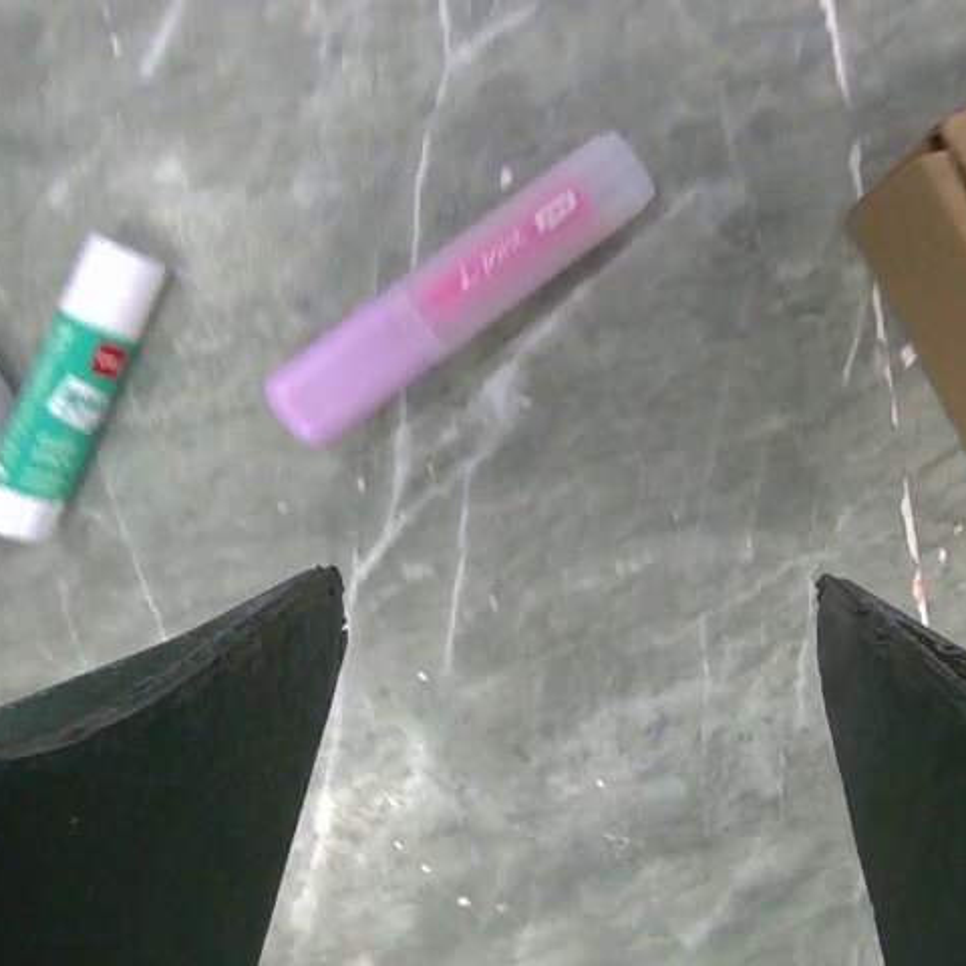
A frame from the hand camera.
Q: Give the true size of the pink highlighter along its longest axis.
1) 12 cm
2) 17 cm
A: 1
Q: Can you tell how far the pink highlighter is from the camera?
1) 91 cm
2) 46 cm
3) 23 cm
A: 3
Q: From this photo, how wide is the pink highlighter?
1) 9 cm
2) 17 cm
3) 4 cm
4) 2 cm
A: 4
